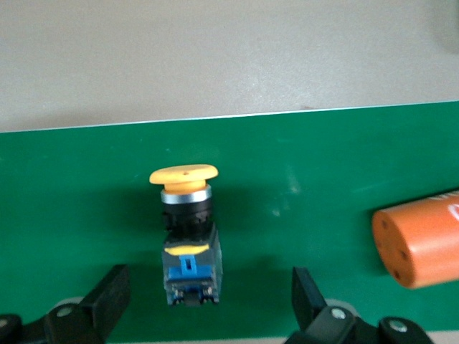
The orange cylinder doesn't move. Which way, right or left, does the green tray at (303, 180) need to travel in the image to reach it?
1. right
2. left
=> 1
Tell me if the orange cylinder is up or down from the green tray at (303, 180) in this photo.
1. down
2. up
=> 1
